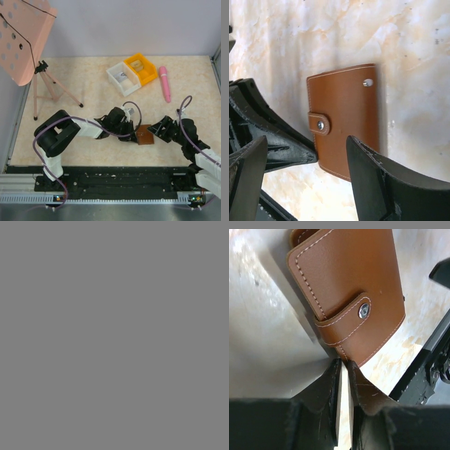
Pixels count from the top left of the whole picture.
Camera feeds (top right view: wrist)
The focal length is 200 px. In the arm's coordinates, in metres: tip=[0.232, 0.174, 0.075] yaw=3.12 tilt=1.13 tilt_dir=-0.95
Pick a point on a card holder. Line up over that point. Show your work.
Card holder: at (347, 115)
Going straight down, the gripper lands at: (350, 132)
Offset right in the picture ≈ -0.003 m
Offset up in the picture ≈ 0.015 m
Picture right, in the arm's axes = (cos(yaw), sin(yaw)) = (cos(3.12), sin(3.12)) = (-1.000, 0.022)
Picture up, in the arm's axes = (-sin(yaw), cos(yaw)) = (-0.022, -1.000)
Move = offset right × picture right + offset up × picture up = -0.003 × (-1.000, 0.022) + 0.015 × (-0.022, -1.000) = (0.003, -0.015) m
Target = tip + move = (0.232, 0.174) + (0.003, -0.015) = (0.235, 0.159) m
Distance to move = √(0.003² + (-0.015)²) = 0.015 m
Already lined up (within 0.02 m)? 0.015 < 0.02, so yes
